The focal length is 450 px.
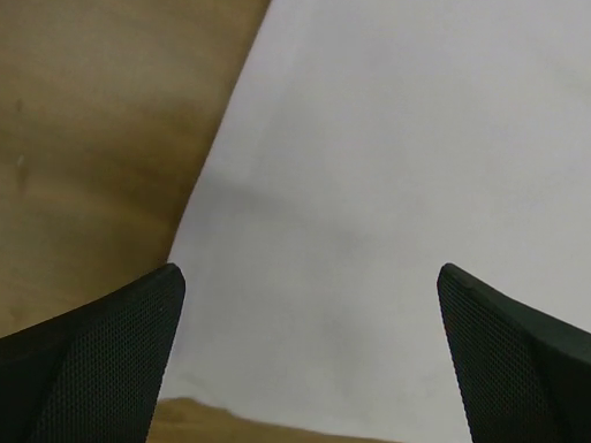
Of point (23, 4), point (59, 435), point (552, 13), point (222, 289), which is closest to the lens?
point (59, 435)

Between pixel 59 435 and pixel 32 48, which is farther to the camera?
pixel 32 48

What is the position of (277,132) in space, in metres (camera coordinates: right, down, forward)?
(-0.008, -0.040, 0.204)

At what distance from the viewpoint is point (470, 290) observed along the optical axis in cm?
11.5

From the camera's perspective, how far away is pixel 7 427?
0.07 meters

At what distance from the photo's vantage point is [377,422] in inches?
9.90

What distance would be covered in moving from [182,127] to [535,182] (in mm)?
196

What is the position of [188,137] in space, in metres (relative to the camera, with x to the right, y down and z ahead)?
(-0.045, -0.036, 0.194)

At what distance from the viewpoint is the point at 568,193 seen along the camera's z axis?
10.22 inches

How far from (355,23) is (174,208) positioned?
11.7cm

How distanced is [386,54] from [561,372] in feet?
0.58

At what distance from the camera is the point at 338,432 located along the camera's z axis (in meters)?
0.24

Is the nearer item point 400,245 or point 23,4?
point 23,4

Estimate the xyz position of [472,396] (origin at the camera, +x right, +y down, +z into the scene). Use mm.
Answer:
(46, 45, 114)

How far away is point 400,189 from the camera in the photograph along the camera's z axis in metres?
0.23

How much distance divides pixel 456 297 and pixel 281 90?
121mm

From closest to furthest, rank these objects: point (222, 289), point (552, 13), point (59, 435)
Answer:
point (59, 435)
point (222, 289)
point (552, 13)

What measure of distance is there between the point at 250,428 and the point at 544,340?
18.3 centimetres

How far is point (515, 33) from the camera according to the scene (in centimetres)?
22.8

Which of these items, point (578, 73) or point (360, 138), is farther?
point (578, 73)

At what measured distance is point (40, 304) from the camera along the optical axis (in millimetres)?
190

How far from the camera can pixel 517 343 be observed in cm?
8.5

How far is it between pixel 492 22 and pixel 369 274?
145mm
